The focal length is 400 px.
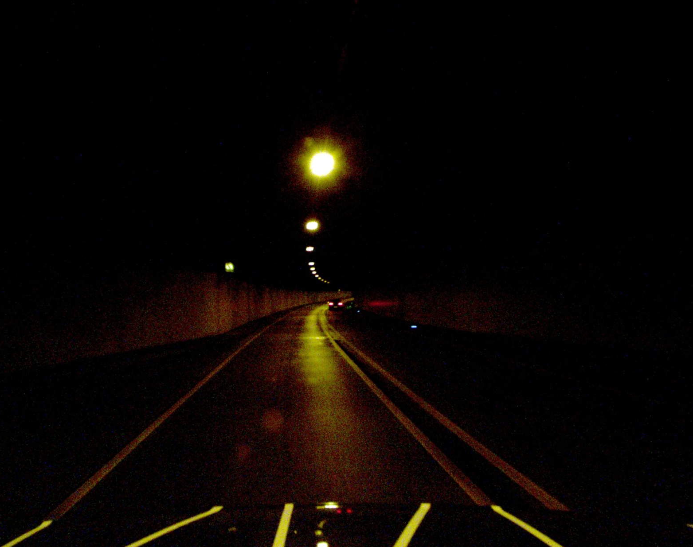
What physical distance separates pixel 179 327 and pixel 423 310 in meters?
12.6

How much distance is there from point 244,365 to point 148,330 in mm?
3573

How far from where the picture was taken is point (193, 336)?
553 inches

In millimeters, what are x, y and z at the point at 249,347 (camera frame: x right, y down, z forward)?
(-3397, 2624, 13829)

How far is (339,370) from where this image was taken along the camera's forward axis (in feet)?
29.2

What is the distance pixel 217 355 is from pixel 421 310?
12.7 metres

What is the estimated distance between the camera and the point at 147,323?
1140 cm

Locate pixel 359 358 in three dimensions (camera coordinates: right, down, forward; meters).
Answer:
(0.34, 2.23, 10.66)

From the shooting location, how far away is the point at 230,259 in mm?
18905

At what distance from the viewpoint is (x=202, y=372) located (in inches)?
359

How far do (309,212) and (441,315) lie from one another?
765 cm

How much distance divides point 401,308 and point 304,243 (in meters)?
7.46

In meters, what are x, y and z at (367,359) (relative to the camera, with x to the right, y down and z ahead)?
(0.54, 2.20, 10.35)

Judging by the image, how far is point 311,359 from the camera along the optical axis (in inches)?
417

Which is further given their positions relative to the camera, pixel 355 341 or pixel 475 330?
pixel 475 330

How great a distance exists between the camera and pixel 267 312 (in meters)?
33.8

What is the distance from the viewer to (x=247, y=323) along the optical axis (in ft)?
78.4

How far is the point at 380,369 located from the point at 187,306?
7.97 meters

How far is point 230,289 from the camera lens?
61.8 feet
